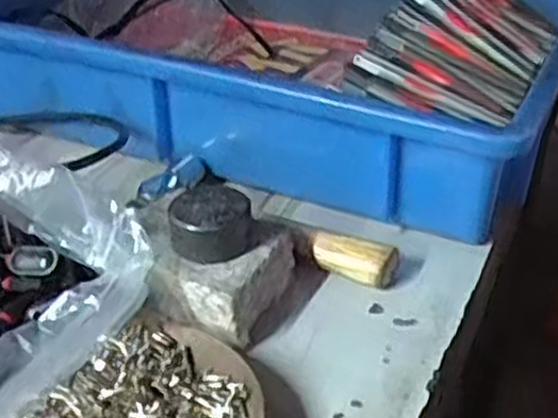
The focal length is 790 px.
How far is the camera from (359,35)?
687 mm

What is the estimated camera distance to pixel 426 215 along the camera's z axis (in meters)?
0.429

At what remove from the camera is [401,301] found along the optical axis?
0.387m

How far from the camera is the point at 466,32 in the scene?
50.2cm

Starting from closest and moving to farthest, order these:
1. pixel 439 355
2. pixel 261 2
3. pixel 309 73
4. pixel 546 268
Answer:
pixel 439 355, pixel 309 73, pixel 261 2, pixel 546 268

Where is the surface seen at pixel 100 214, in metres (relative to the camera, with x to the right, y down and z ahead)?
(-0.081, 0.002, 0.368)

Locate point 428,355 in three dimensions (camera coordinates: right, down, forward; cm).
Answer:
(6.7, 6.6, 35.4)

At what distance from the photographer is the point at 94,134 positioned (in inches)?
20.38

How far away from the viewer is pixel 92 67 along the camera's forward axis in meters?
0.476

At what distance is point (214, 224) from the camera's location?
0.360 m

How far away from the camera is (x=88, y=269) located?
36.2 centimetres

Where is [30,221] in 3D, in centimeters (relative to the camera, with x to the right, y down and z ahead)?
(-11.2, 0.5, 36.6)

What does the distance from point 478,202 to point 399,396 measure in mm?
124

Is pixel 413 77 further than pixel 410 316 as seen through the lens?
Yes

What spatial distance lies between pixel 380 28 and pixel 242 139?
0.121 metres

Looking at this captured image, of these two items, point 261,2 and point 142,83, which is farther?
point 261,2

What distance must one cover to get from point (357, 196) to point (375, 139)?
49 millimetres

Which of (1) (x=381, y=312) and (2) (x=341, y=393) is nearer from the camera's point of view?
(2) (x=341, y=393)

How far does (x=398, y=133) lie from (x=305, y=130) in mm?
59

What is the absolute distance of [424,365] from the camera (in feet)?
1.143

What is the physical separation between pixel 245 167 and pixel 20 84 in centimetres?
16.1

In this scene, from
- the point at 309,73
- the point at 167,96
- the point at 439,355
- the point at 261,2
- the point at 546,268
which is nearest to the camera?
the point at 439,355

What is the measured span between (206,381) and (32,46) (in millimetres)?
263
